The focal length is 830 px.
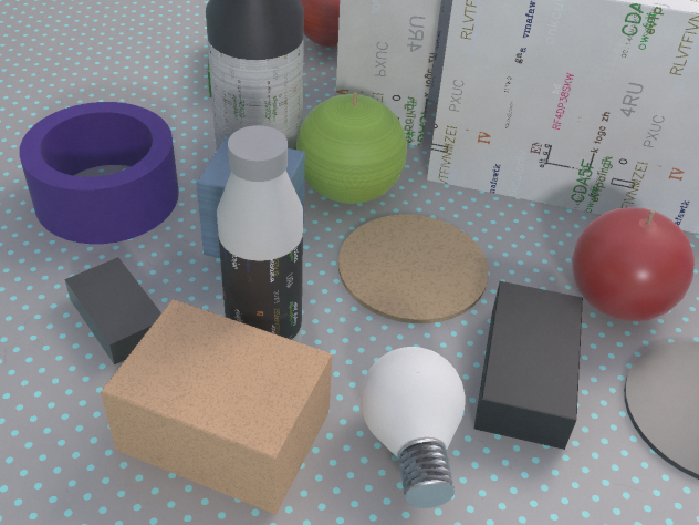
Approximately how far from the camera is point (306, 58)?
0.764 m

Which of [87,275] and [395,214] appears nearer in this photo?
[87,275]

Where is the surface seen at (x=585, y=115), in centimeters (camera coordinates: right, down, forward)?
(16.2, -10.1, 57.0)

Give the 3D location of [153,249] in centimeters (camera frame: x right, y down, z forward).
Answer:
(-13.6, -0.9, 57.2)

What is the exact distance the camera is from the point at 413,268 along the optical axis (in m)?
0.565

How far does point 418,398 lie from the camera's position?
0.427m

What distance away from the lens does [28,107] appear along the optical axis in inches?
27.00

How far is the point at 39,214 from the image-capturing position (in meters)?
0.577

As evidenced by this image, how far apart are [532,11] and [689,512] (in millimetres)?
313

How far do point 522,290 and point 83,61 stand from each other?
45.7 cm

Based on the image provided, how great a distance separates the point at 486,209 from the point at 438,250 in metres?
0.065

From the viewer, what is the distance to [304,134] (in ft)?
1.912

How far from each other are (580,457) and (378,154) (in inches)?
9.36

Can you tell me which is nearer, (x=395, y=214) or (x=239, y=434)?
(x=239, y=434)

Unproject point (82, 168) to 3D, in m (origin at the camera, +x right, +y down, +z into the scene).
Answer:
(-0.203, -0.071, 0.628)

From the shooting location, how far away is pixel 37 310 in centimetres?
52.6

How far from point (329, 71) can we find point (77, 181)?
0.285m

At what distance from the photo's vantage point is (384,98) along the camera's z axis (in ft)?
2.119

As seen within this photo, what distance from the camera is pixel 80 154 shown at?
0.620 metres

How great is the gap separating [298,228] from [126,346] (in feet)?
0.445

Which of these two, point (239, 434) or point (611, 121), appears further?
point (611, 121)

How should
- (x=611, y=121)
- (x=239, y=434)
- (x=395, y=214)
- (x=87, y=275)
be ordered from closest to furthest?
(x=239, y=434)
(x=87, y=275)
(x=611, y=121)
(x=395, y=214)

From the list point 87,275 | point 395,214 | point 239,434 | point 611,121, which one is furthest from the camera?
point 395,214
